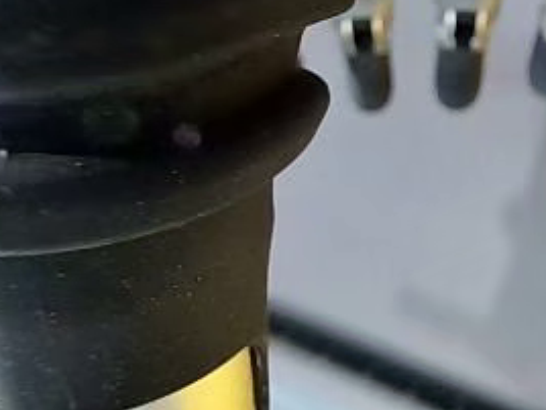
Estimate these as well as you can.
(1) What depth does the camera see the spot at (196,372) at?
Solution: 9.0 cm.
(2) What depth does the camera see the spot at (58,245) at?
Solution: 6.4 cm.
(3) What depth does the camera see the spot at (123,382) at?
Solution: 8.6 cm.
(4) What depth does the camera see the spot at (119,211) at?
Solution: 6.3 cm.
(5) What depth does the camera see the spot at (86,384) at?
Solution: 8.6 cm.
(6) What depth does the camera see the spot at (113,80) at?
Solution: 5.6 cm.
